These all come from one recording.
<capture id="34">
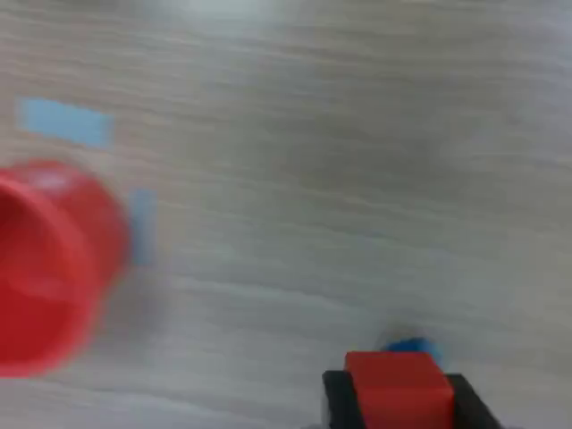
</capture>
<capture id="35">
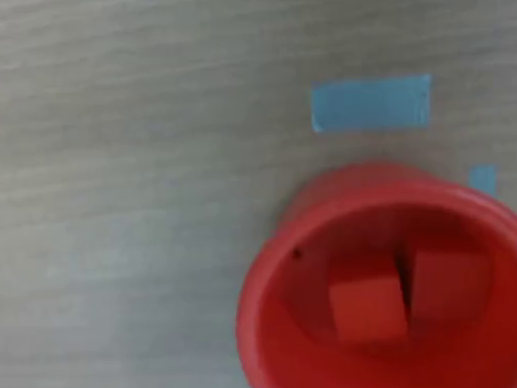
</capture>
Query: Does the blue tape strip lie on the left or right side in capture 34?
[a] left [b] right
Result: a
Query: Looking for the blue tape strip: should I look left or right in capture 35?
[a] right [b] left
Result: a
